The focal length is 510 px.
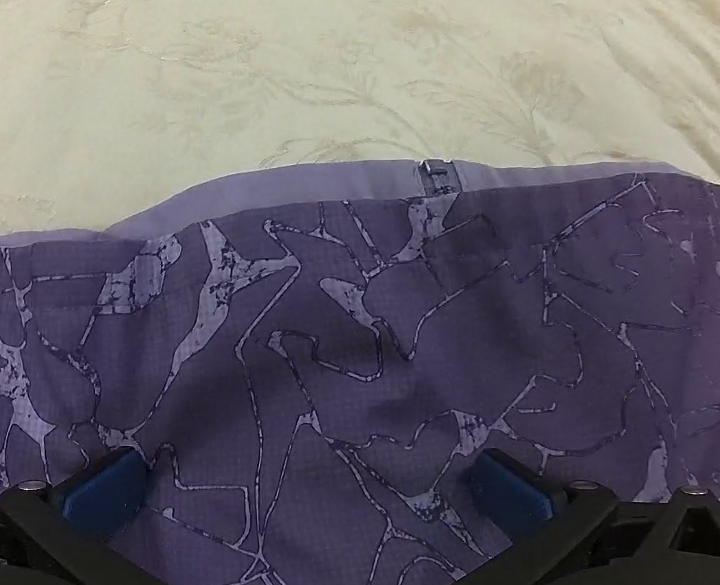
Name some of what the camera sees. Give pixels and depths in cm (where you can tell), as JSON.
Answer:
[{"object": "cream bedspread", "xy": [246, 31], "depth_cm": 22.5}, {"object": "zipper", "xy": [435, 175]}, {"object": "purple garment", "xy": [315, 346]}]

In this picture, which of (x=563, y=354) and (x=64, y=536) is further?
(x=563, y=354)

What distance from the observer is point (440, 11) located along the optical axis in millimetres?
269

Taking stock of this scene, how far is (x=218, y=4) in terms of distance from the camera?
0.766 feet

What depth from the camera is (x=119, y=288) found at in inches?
6.06

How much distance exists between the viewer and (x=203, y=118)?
0.19 meters

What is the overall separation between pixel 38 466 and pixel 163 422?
4.6 centimetres

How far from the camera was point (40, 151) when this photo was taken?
0.17 m

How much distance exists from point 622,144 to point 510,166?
81 mm

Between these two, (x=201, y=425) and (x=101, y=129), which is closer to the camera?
(x=201, y=425)

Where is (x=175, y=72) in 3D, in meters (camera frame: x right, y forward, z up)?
(-0.079, 0.201, 0.099)

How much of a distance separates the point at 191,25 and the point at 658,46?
32.4 centimetres

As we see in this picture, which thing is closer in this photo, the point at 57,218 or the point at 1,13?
the point at 57,218

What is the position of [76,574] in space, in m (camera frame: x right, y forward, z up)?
(-0.042, 0.060, -0.042)

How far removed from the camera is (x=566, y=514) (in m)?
0.08

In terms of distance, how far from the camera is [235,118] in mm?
194

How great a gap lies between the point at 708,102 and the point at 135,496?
404 millimetres

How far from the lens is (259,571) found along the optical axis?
12.5 cm
